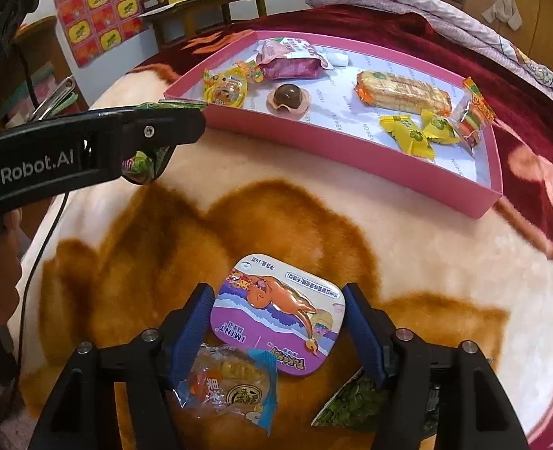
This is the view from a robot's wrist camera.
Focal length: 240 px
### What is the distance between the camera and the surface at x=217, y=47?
around 301 mm

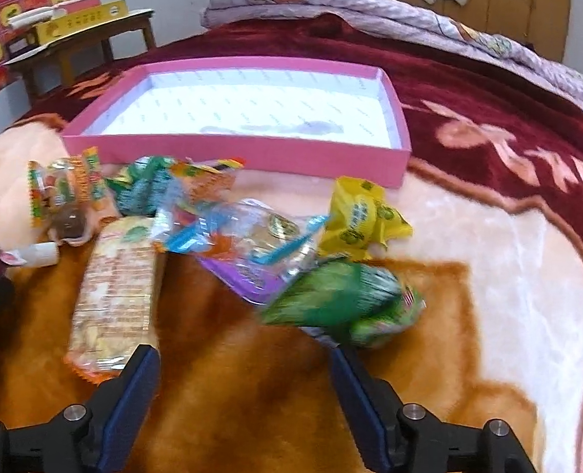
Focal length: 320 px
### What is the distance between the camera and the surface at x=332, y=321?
around 116 mm

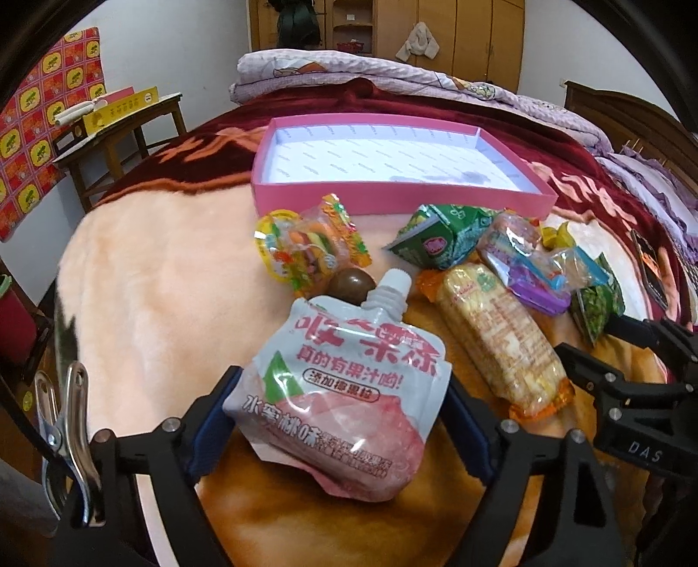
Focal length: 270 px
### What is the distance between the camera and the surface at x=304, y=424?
around 77 mm

